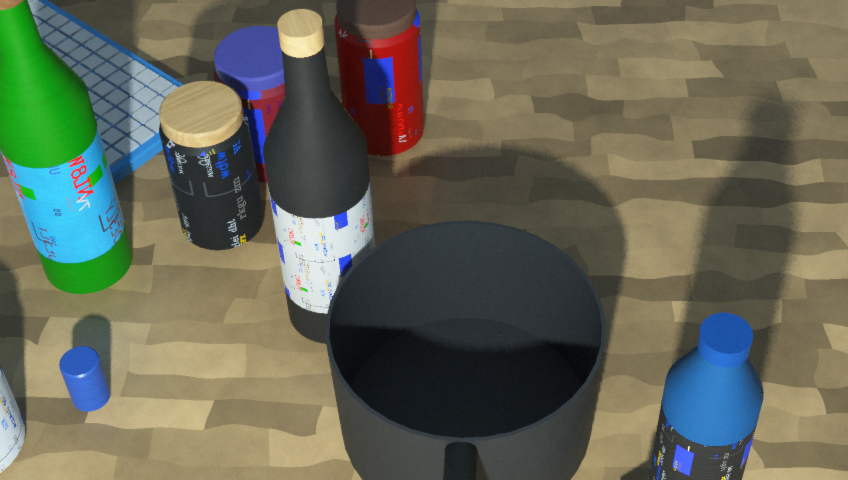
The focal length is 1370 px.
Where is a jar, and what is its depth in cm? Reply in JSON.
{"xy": [211, 165], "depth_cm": 110.1}
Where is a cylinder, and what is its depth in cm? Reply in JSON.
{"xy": [85, 378], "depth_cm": 104.3}
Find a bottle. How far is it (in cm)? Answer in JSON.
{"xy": [315, 178], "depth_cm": 97.3}
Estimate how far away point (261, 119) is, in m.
1.17
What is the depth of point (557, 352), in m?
1.10
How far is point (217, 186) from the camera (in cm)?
112.0
